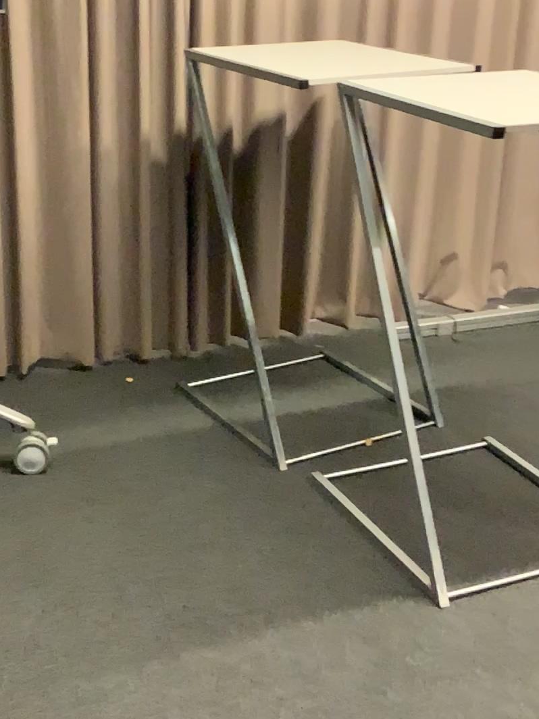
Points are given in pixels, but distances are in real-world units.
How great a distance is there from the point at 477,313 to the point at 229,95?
1.40 m

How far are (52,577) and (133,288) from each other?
4.18 ft

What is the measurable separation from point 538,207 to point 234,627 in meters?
2.45

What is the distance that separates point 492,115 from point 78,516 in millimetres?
1423

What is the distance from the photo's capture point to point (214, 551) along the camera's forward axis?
2.68m

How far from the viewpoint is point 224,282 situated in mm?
3739

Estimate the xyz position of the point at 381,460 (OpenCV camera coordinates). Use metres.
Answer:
(0.31, 0.28, 3.10)

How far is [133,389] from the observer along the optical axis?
3478mm

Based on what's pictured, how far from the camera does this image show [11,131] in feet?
10.5

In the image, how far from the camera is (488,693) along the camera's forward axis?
7.48ft

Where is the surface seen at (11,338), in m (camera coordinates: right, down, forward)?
(-0.83, -0.06, 3.47)

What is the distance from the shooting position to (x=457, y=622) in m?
2.48

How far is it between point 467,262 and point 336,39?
3.73 feet

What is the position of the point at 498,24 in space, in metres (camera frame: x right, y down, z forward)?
(0.82, -1.19, 3.81)

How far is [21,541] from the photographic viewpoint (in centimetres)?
267

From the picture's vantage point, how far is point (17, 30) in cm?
308

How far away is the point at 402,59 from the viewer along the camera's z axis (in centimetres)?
264
